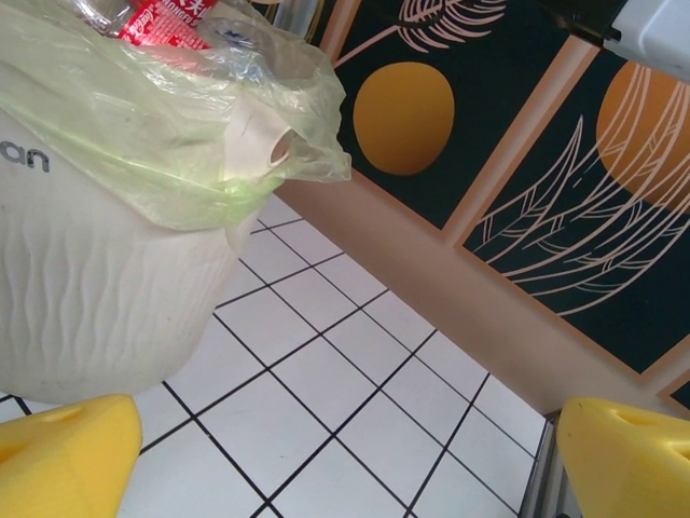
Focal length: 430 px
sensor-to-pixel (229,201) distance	26 cm
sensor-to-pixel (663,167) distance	53 cm
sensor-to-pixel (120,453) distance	9 cm
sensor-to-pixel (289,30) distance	73 cm
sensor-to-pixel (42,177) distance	21 cm
